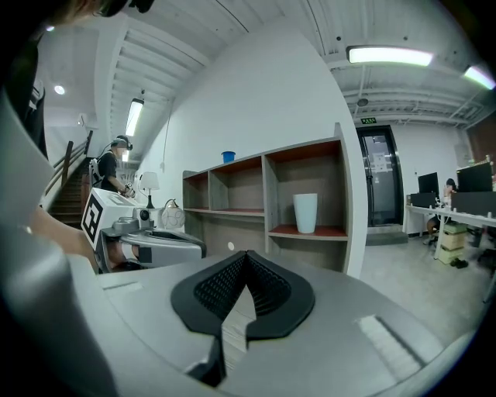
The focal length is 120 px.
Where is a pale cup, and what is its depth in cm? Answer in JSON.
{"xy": [306, 212], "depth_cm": 33.5}
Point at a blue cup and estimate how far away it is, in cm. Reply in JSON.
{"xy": [228, 157], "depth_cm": 56.8}
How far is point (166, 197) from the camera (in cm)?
132.0
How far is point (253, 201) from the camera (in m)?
0.582
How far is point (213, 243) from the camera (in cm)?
76.1
